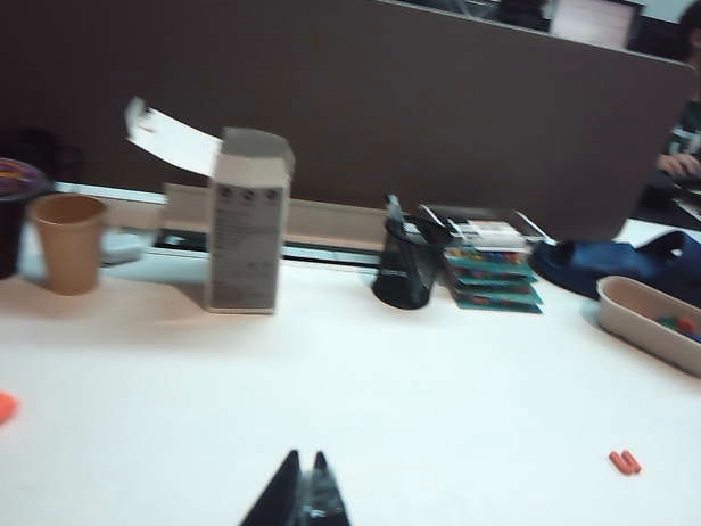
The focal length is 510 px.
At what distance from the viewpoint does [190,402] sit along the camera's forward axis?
47.4cm

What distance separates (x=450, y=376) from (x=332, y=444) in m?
0.17

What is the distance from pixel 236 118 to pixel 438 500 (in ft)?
1.88

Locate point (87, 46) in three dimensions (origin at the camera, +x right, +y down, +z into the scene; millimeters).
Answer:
(-345, -284, 684)

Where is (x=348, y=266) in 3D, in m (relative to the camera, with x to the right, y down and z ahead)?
(-0.002, 0.006, 0.754)

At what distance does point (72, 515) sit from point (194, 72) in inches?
22.11

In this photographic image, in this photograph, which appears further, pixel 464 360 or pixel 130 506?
pixel 464 360

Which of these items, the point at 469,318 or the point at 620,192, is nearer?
the point at 469,318

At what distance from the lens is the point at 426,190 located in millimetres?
851

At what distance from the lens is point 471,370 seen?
1.940ft

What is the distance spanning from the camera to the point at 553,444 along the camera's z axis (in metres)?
0.51

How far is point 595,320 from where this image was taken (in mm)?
748

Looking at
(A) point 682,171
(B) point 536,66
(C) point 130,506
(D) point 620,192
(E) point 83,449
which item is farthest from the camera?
(A) point 682,171

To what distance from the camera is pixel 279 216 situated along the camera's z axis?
55.1cm

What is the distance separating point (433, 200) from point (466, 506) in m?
0.53

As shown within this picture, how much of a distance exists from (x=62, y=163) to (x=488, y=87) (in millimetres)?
633

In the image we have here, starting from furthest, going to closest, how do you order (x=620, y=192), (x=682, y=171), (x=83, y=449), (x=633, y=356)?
(x=682, y=171), (x=620, y=192), (x=633, y=356), (x=83, y=449)

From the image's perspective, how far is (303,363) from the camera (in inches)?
21.61

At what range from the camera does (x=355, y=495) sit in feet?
1.38

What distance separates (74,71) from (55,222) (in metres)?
0.25

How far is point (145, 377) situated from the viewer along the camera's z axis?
49.2cm

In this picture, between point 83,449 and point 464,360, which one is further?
point 464,360

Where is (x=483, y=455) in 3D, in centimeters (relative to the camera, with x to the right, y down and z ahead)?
(12.3, 18.0, 48.1)
